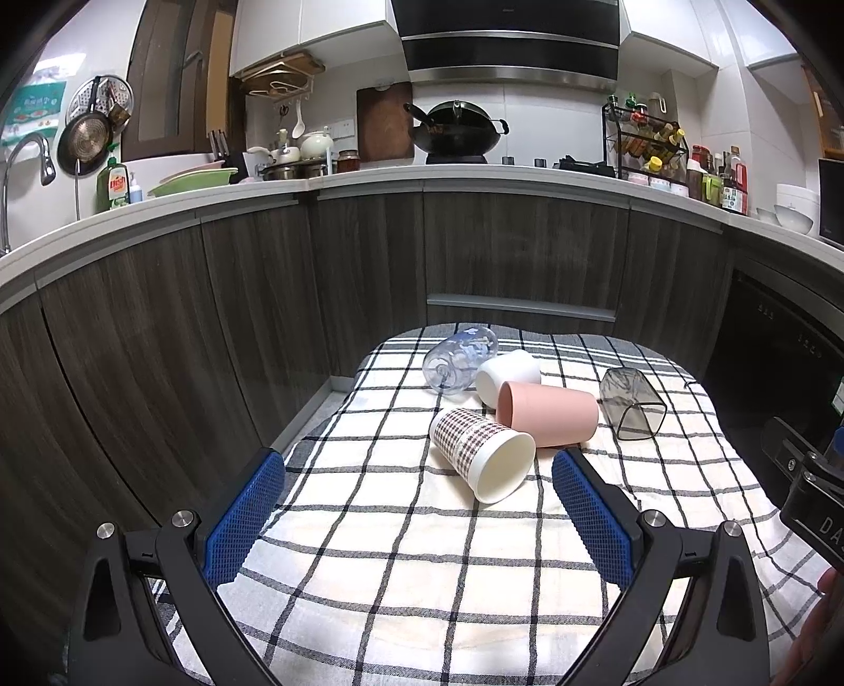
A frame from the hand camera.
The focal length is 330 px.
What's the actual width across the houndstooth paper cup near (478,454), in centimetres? ~5.9 cm
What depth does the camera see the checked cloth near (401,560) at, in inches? ~8.9 in
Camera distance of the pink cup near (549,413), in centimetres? ~29.8 cm
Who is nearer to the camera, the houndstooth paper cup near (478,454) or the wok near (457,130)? the houndstooth paper cup
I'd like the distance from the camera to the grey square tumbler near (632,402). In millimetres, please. ~310 mm
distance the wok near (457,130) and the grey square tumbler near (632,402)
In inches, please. ~37.3 in
